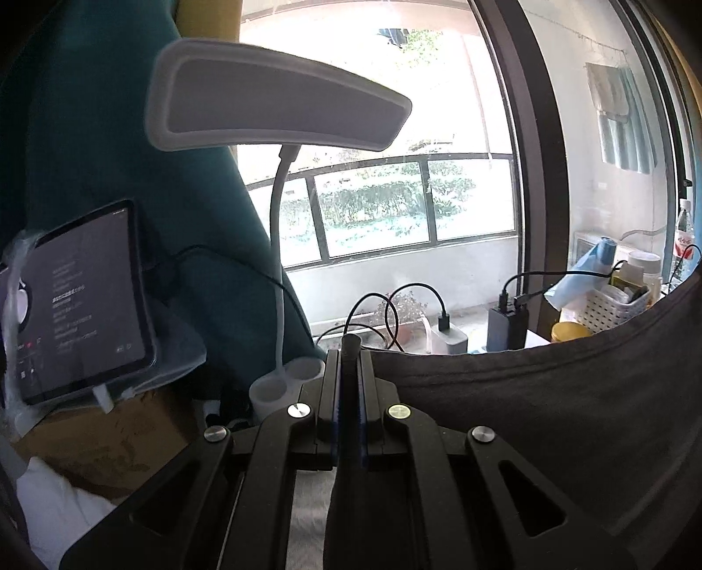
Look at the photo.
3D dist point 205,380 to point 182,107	28 centimetres
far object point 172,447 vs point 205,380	Point 205,380
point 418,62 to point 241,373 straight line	249 centimetres
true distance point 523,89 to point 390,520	49 centimetres
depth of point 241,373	27 centimetres
